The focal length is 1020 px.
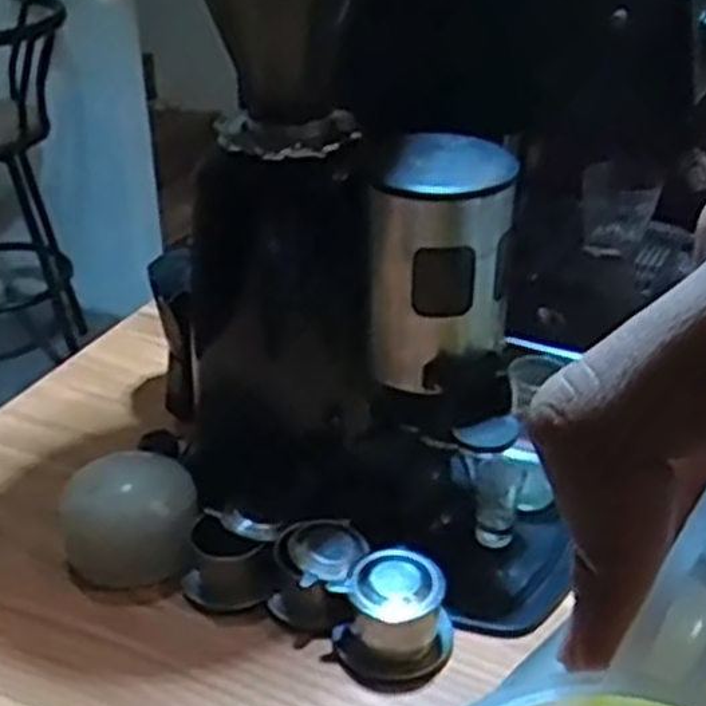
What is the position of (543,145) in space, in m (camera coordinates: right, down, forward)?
(0.177, -0.193, 0.950)

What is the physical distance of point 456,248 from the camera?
2.430ft

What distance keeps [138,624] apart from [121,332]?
454 mm

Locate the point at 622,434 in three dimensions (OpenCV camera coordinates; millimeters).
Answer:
(37, 11, 139)

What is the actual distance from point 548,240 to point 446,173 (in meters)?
0.37

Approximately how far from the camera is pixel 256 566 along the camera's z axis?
82.6 centimetres

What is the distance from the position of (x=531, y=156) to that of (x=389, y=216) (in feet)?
0.91

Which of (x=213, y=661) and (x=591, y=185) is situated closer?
(x=213, y=661)

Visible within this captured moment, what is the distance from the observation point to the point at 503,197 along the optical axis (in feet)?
2.39

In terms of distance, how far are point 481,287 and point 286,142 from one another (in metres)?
0.19

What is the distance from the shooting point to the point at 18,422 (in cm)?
106.8

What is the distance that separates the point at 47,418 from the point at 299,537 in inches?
15.01

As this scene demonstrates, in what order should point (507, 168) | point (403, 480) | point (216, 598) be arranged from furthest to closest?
point (403, 480) → point (216, 598) → point (507, 168)

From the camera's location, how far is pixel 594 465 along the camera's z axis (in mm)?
143

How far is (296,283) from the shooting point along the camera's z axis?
0.87m

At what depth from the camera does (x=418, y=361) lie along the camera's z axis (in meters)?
0.79

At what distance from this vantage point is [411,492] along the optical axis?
3.037ft

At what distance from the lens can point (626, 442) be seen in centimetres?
14.0

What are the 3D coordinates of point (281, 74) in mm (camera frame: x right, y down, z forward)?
(-52, -205, 764)

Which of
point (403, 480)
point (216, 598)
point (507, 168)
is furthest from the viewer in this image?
point (403, 480)

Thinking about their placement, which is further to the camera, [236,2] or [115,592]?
[115,592]

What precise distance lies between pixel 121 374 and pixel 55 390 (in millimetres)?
70

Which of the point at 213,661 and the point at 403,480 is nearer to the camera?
the point at 213,661
